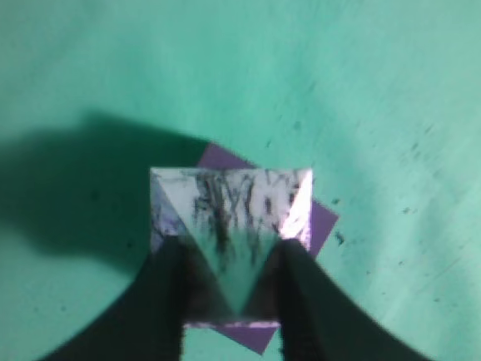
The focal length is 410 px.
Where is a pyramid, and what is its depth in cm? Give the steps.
Position in the image: (230, 215)
Endpoints: (229, 323), (231, 170)
Size in the image = √((231 − 229)² + (323 − 170)²) = 153 px
Real size ≈ 4.0 cm
Distance = focal length × real size ÷ size in the image = 410 × 4.0 ÷ 153 = 10.7 cm
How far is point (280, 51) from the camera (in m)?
0.21
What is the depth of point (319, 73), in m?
0.22
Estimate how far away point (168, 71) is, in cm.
21.3
